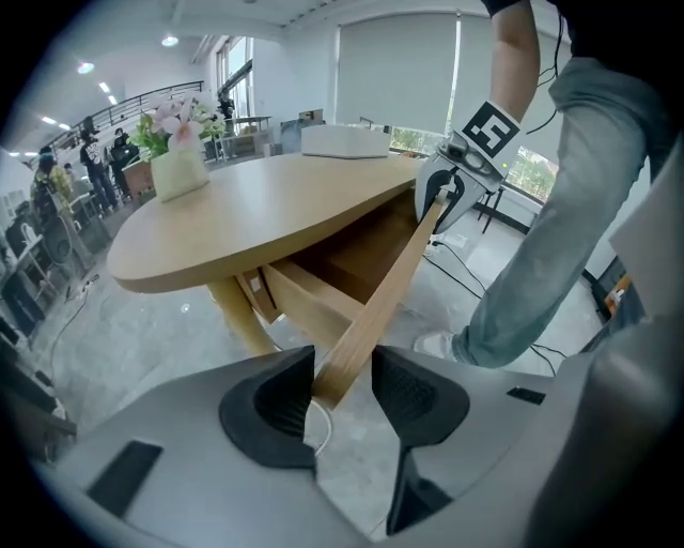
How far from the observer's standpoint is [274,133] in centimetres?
257.2

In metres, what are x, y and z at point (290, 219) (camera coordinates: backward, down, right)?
(-0.112, -0.037, -0.038)

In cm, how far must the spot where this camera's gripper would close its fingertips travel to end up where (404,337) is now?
47.8

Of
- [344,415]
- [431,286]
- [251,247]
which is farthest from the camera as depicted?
[431,286]

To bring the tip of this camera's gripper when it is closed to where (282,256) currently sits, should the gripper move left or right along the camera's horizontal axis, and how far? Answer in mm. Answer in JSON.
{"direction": "left", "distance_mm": 47}

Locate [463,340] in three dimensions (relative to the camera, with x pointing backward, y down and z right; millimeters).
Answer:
(-385, 206, 352)

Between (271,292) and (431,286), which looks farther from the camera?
(431,286)

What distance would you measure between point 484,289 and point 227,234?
0.973 m

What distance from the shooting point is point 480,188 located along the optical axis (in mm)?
165

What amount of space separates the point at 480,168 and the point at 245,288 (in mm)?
319

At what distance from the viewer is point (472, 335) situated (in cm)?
35.9

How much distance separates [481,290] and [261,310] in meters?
0.916

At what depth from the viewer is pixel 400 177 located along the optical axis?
0.246 meters

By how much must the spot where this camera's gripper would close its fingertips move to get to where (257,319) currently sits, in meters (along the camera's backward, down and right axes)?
(-0.092, 0.014, -0.125)

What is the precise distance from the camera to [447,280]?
2.306ft

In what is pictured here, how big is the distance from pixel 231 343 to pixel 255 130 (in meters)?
4.140

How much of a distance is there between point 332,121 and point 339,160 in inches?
111.01

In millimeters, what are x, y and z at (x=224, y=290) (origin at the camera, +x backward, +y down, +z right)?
(-152, 22, -127)

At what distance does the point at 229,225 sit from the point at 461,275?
3.081 ft

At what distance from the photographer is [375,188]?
0.177 meters

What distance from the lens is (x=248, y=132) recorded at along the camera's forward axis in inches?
96.97

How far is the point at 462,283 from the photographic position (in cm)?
68.8

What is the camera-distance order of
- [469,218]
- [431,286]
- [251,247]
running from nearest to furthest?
1. [251,247]
2. [431,286]
3. [469,218]

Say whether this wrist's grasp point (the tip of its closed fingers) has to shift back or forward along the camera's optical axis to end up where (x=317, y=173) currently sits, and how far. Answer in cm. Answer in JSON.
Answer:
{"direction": "forward", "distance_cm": 12.3}

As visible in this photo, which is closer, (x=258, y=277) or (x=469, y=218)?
(x=258, y=277)

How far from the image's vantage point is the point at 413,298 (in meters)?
0.631

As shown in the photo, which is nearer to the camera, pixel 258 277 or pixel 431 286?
pixel 258 277
